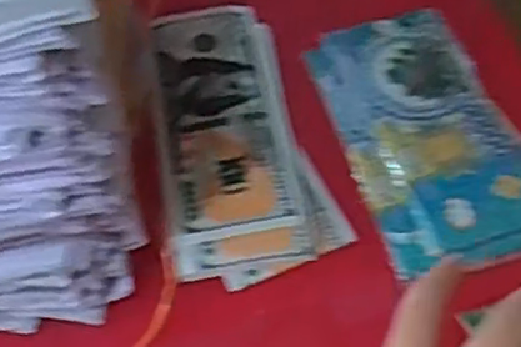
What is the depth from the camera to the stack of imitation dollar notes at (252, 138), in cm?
40.3
